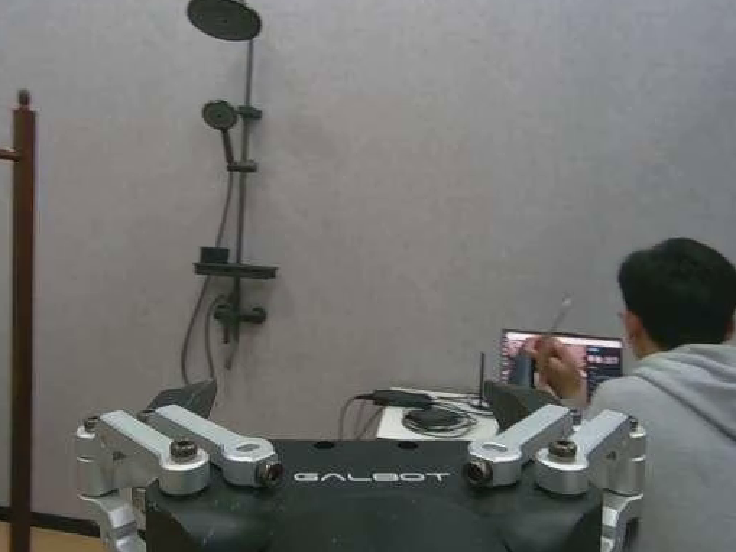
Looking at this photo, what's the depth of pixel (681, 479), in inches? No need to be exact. I'd estimate 32 inches.
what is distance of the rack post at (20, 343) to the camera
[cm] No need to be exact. Looks like 117 centimetres.
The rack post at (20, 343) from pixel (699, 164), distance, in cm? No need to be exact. About 207 centimetres.
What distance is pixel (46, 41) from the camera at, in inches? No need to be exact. Maybe 73 inches.
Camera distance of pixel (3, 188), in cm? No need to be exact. It's roughly 191 centimetres from the lens.
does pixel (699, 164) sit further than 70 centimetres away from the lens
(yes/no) Yes.
